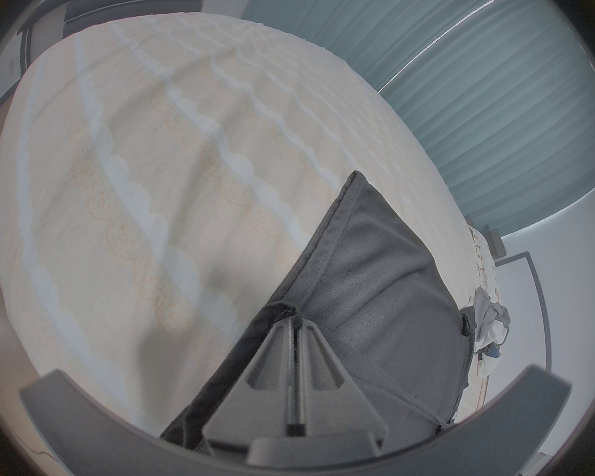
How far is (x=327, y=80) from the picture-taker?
12.67 inches

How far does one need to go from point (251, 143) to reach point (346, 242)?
0.391ft

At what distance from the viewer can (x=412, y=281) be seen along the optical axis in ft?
0.60

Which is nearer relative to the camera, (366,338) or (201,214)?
(201,214)

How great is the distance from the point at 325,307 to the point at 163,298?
0.318 feet

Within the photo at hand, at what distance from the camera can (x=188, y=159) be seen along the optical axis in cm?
9.9

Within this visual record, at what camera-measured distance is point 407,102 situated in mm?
935

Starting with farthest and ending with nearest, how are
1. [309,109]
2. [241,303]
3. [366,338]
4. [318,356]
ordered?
[309,109]
[366,338]
[241,303]
[318,356]

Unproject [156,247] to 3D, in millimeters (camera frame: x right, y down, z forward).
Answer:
(-76, 5, 76)

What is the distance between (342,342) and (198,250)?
0.11 m

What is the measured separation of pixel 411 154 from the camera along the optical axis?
1.596 ft

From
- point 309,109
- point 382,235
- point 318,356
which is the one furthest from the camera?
point 309,109

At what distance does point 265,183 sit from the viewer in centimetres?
12.7

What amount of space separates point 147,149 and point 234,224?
0.275 ft

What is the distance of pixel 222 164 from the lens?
112mm

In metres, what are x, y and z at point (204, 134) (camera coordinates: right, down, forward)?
(-0.073, -0.081, 0.111)

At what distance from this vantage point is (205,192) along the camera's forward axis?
0.10 metres

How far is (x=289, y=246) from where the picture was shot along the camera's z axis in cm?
12.1

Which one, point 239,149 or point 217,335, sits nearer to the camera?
point 217,335

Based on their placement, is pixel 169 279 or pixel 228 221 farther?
pixel 228 221

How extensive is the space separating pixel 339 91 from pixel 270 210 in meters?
0.41

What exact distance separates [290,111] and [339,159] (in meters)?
0.09

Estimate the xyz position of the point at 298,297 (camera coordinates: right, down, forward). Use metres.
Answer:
(0.001, 0.038, 0.106)
